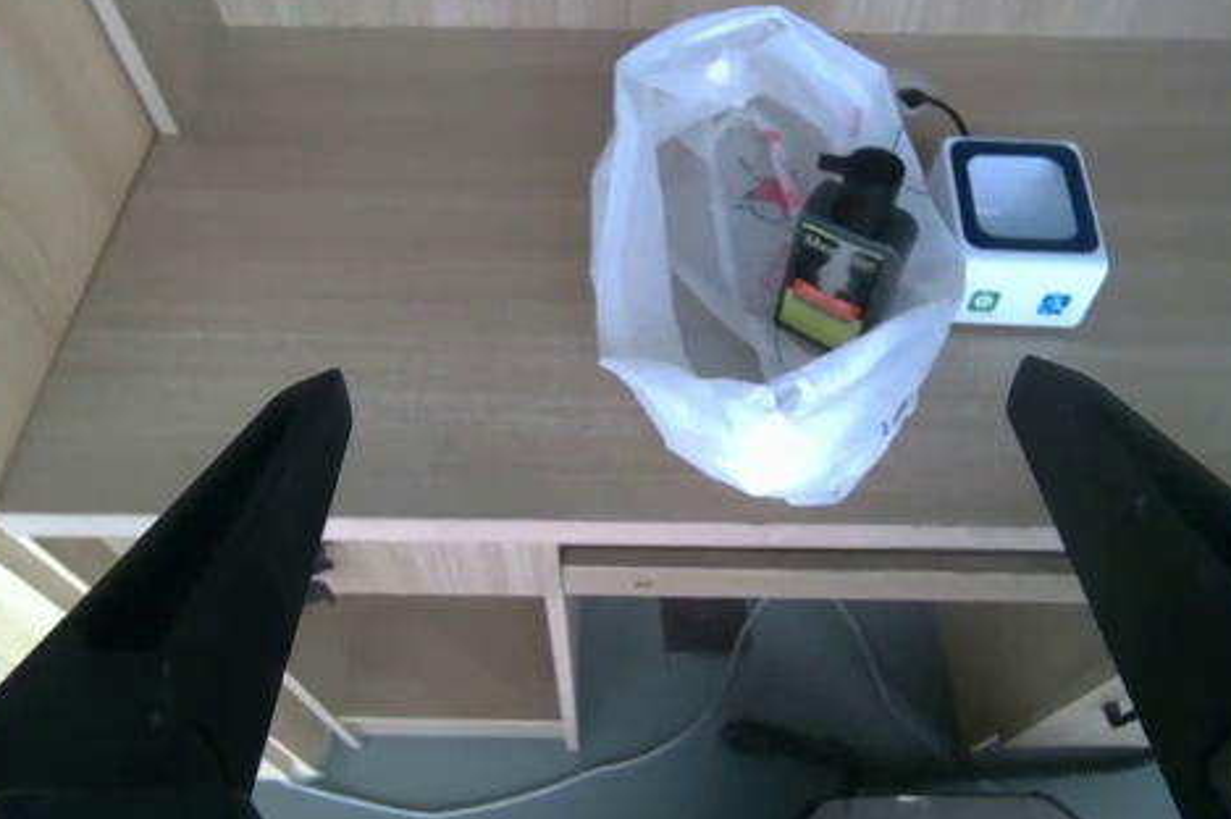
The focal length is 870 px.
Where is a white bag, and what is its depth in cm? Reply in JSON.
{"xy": [744, 95], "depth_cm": 59.3}
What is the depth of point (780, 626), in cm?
115.1
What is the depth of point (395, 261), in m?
0.578
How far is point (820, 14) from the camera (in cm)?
69.9
